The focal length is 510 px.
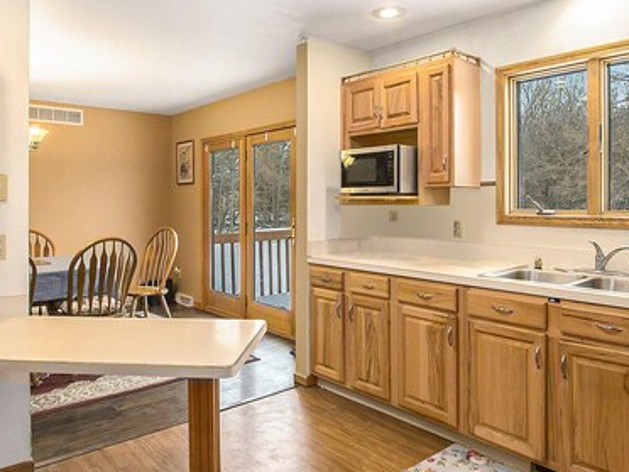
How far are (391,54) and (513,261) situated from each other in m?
1.76

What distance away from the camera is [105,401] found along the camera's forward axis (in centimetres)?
343

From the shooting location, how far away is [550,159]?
2.95 metres

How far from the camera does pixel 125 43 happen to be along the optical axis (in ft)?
12.4

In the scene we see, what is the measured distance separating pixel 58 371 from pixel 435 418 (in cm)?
194

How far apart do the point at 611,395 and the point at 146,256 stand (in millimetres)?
4253

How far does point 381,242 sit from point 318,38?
5.09 ft

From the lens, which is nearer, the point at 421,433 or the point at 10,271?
the point at 10,271

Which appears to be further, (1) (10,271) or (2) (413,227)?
(2) (413,227)

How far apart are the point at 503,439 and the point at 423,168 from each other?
1.53 meters

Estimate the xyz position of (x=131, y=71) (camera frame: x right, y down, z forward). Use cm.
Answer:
(-164, -148, 458)

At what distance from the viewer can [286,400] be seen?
3.46m

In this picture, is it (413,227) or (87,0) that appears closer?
(87,0)

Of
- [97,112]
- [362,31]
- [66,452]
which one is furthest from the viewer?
[97,112]

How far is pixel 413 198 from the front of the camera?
318cm

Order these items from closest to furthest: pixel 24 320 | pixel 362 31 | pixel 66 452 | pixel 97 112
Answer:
pixel 24 320 < pixel 66 452 < pixel 362 31 < pixel 97 112

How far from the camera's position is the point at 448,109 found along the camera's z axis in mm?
2958

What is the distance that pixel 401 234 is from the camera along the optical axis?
12.2 feet

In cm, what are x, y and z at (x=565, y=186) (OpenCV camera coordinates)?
(143, -28, 288)

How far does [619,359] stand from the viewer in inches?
81.8

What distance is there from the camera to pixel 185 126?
21.0 feet

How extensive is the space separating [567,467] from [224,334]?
63.2 inches

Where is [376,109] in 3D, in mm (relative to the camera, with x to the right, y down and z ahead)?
(410, -840, 3325)
